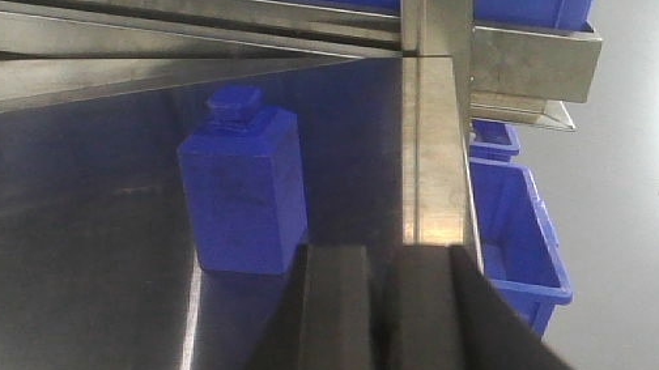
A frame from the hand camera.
Need depth of the blue block at (241,160) from the camera.
[A] 11.7in [B] 17.7in
[A] 11.7in
How long is the blue block at (241,160) in reality?
[A] 10.8in [B] 6.3in [C] 3.7in
[C] 3.7in
Give the depth of the blue bin at (522,264) relative to the camera.
[A] 13.0in [B] 29.4in [C] 19.5in [D] 44.2in
[D] 44.2in
What would you say the width of the blue block at (241,160) is?
[A] 3.6in [B] 2.2in
[B] 2.2in
how far apart the blue bin at (522,264) and the blue block at (241,160)
[A] 17.1in [B] 8.1in [C] 36.1in [D] 3.9in
[C] 36.1in
